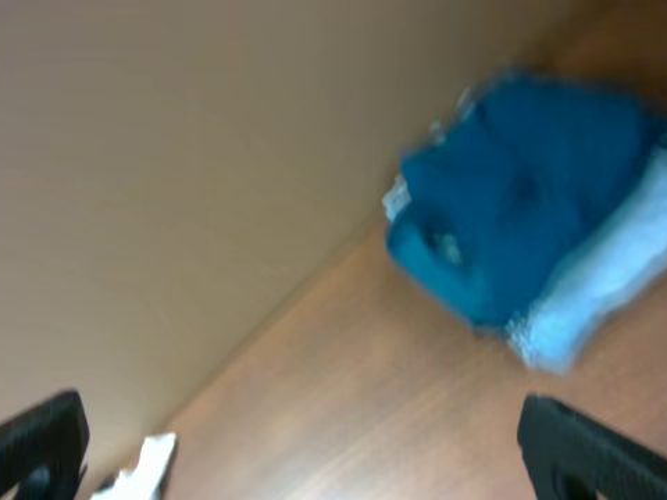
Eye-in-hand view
1. closer to camera: the spot at pixel column 530, row 304 or the spot at pixel column 282, row 314?
the spot at pixel column 530, row 304
2. Is the spot at pixel column 438, row 393 further away from the camera than the spot at pixel column 209, row 335?
no
3. ok so the spot at pixel column 487, row 97 and the spot at pixel column 166, row 43, which one is further away from the camera in this shot
the spot at pixel column 487, row 97
4. camera to the spot at pixel column 343, row 185 distance pls
Answer in millimetres. A rough figure will do.
581 millimetres
